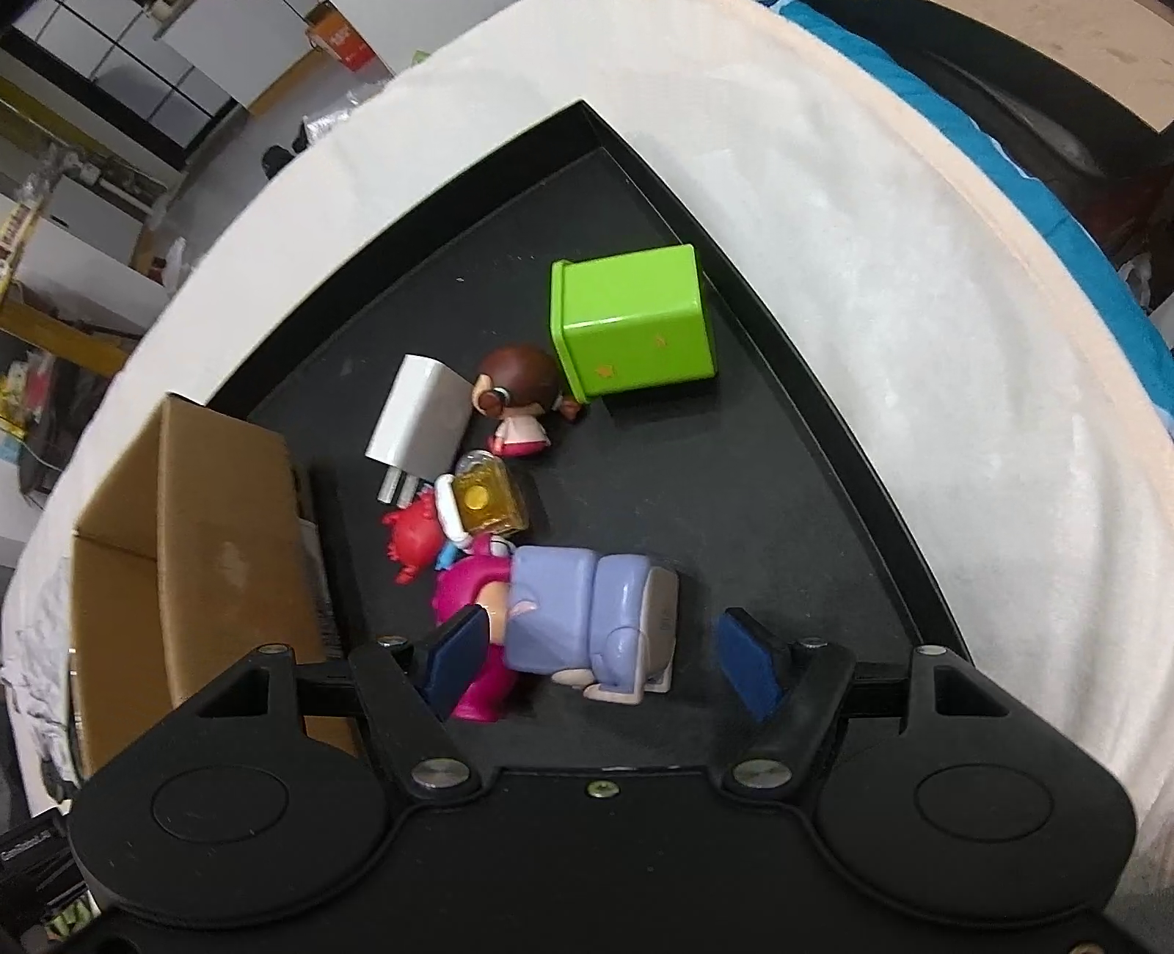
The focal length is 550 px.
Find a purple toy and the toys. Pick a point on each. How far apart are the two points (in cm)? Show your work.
Purple toy: pixel (588, 610), depth ≈ 15.0 cm
Toys: pixel (529, 558), depth ≈ 16.0 cm
Difference across the image ≈ 2.2 cm
Depth difference = 16.0 − 15.0 = 1.0 cm
Straight-line distance = √(difference across the image² + depth difference²) = √(2.2² + 1.0²) = 2.4 cm
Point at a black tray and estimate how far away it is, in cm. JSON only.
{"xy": [783, 477], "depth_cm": 18.1}
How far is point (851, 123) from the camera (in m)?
0.193
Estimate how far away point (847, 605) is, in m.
0.163
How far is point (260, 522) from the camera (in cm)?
19.5
